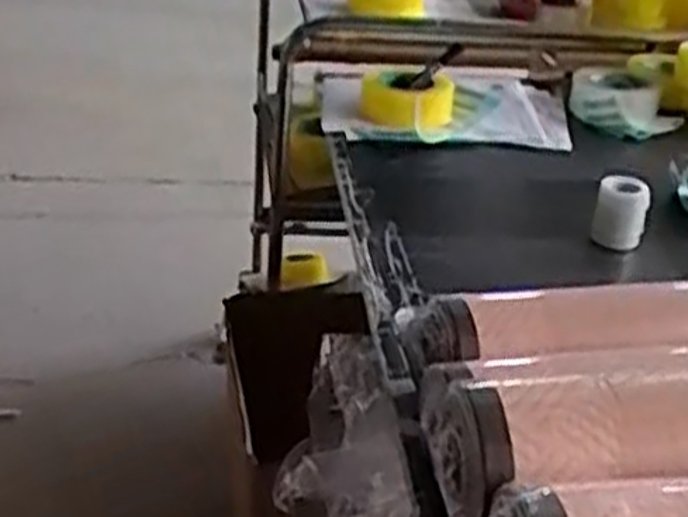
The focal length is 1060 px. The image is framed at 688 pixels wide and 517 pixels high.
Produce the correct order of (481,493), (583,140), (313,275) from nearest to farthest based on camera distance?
(481,493)
(583,140)
(313,275)

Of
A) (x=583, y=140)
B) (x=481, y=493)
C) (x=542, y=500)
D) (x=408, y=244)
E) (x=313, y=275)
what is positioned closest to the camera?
(x=542, y=500)

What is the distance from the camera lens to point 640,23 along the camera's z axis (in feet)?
5.764

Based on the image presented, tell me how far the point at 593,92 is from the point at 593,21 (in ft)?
1.145

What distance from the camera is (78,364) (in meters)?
2.547

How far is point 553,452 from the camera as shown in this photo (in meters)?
0.567

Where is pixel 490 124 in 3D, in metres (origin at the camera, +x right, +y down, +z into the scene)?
(0.201, -0.184, 1.445)

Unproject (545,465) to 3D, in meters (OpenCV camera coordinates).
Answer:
(0.109, 0.112, 0.567)

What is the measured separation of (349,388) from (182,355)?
1219 mm

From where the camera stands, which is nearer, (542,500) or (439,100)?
(542,500)

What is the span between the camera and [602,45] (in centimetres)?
176.7

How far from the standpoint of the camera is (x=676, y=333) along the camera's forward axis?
842 millimetres

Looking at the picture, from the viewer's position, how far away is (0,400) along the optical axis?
2197mm

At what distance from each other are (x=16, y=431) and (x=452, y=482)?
175.7 cm

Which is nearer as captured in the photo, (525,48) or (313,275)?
(525,48)

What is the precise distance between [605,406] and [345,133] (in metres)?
0.862

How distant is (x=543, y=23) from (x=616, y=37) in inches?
4.84

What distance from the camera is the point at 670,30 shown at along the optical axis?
1760mm

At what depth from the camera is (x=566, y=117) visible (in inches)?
58.46

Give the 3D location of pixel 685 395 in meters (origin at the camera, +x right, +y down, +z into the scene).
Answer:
(0.195, 0.078, 0.596)

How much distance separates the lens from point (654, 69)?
156.0 cm

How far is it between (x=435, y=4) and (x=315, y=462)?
93.8cm

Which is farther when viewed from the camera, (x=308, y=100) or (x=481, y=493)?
(x=308, y=100)
